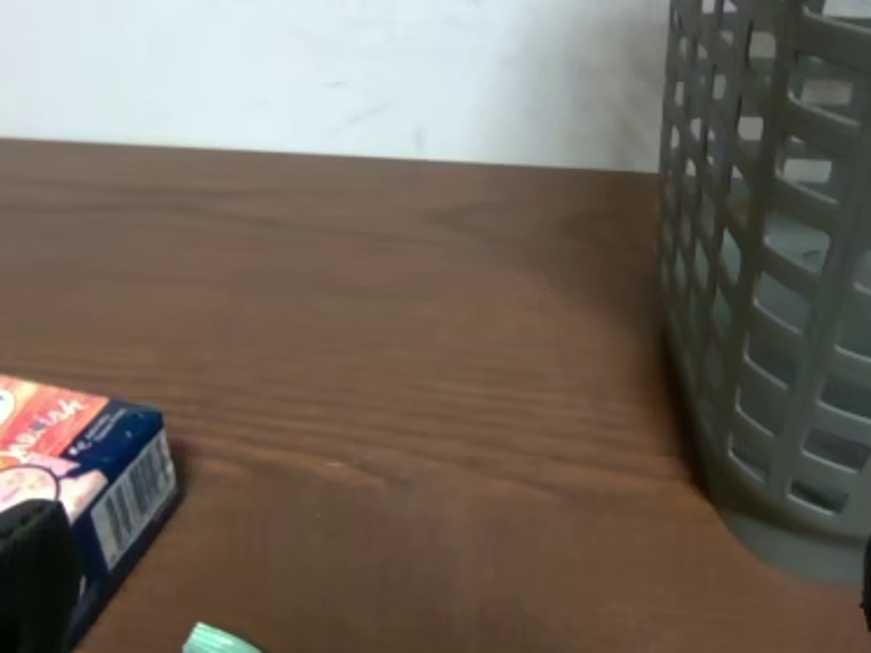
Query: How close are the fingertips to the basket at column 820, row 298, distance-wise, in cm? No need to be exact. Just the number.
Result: 17
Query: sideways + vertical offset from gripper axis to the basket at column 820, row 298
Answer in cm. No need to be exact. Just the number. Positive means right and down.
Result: [11, 3]
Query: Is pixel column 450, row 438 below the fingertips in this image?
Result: no
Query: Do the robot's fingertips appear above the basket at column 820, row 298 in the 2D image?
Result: no
